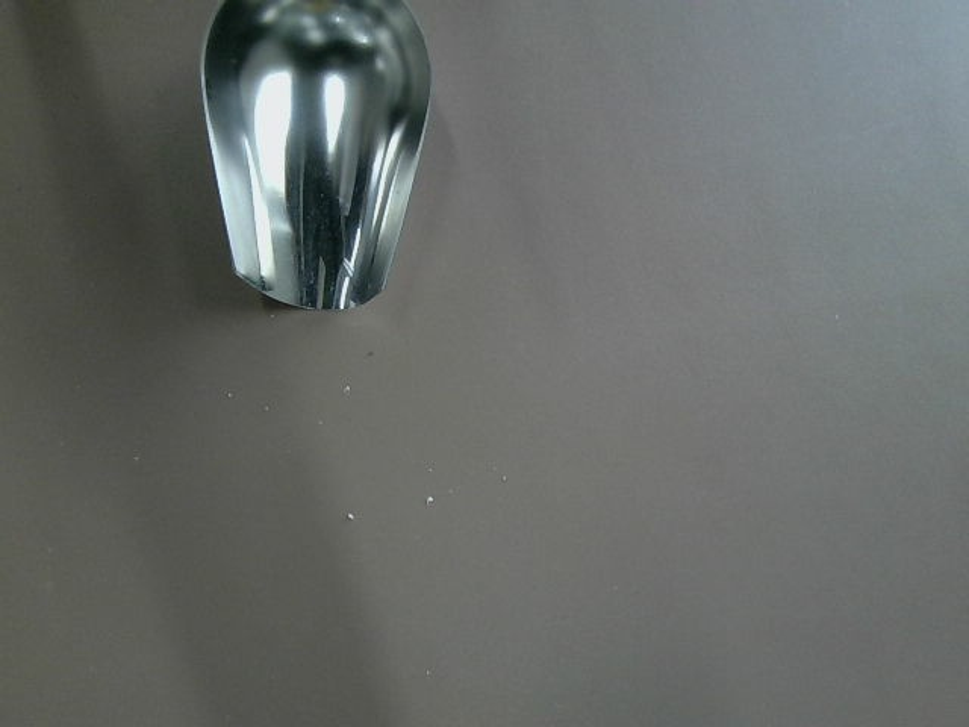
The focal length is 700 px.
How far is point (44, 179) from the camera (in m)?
0.332
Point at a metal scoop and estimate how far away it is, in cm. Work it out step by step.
Position in the image: (318, 84)
Endpoints: (214, 154), (418, 154)
Size in the image = 418 - 214 = 204 px
Real size: about 8.8 cm
Depth = focal length * real size / size in the image = 700 * 8.8 / 204 = 30.2 cm
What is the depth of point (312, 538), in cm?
34.4
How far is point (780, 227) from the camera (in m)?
0.347
